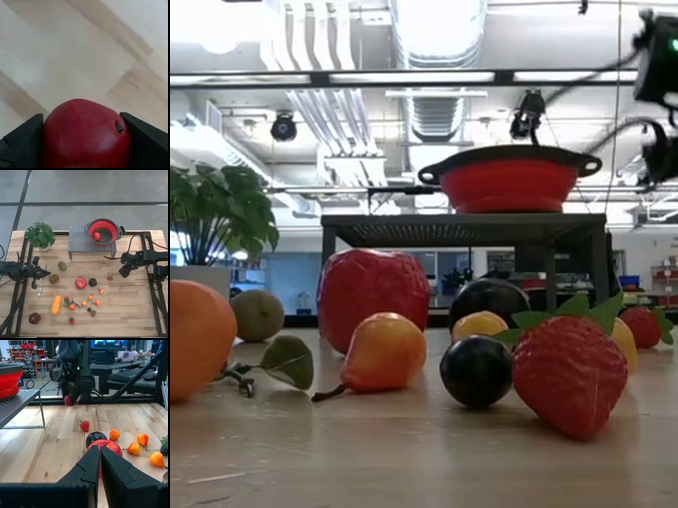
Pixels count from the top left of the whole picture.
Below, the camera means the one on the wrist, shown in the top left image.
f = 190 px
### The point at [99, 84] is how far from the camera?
Maybe 168 mm.

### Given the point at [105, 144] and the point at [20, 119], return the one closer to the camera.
The point at [105, 144] is in front.

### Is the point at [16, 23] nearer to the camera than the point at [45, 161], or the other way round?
The point at [45, 161] is nearer the lens.

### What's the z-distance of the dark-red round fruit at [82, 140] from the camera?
Close to 78 mm.

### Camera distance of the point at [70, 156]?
Approximately 77 mm.

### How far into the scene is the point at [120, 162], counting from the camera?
About 81 mm.

